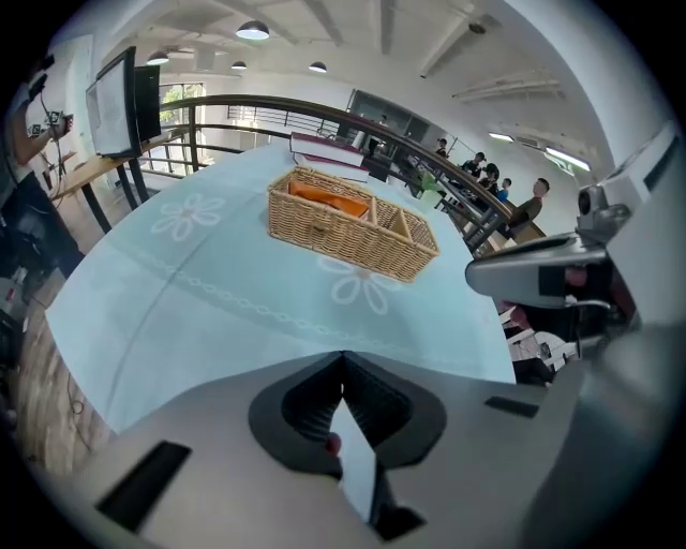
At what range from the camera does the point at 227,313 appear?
17.6 cm

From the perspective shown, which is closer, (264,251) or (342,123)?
(264,251)

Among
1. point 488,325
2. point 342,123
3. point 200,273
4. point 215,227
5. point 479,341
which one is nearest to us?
point 200,273

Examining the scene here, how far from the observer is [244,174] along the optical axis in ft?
1.252

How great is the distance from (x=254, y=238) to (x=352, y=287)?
190 millimetres

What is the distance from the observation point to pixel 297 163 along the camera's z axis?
53.2cm

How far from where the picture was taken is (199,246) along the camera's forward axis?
213 millimetres

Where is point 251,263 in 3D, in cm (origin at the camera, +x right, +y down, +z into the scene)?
(-14.1, -1.6, 23.0)

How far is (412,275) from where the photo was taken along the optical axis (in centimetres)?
30.1

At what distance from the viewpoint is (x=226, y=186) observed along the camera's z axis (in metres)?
0.326

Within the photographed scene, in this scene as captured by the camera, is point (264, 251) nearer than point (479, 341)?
Yes

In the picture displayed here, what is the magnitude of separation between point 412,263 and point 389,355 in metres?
0.161

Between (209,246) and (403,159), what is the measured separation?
562.1 centimetres

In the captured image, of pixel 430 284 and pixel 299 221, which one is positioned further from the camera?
pixel 430 284

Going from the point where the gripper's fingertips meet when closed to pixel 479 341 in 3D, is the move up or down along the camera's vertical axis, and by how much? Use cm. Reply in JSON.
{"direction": "down", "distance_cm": 10.0}

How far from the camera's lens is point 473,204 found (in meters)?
2.006

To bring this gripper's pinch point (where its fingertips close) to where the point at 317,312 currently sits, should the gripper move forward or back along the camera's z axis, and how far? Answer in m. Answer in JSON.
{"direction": "forward", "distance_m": 0.109}

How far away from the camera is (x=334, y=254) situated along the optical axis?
0.287m

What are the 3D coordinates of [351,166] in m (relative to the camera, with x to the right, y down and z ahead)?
(0.030, -0.402, 0.542)

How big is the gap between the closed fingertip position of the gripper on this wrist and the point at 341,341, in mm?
102

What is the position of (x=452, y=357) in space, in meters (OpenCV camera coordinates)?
(0.198, 0.152, 0.240)

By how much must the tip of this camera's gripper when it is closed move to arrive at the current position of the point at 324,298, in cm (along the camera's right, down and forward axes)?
(-3.6, -1.6, 12.6)

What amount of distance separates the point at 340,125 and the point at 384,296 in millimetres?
1015

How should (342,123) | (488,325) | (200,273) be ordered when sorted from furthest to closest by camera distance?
(342,123) > (488,325) > (200,273)

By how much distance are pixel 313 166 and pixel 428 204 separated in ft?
1.555

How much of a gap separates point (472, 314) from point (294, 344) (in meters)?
0.404

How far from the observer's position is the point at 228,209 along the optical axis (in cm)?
28.1
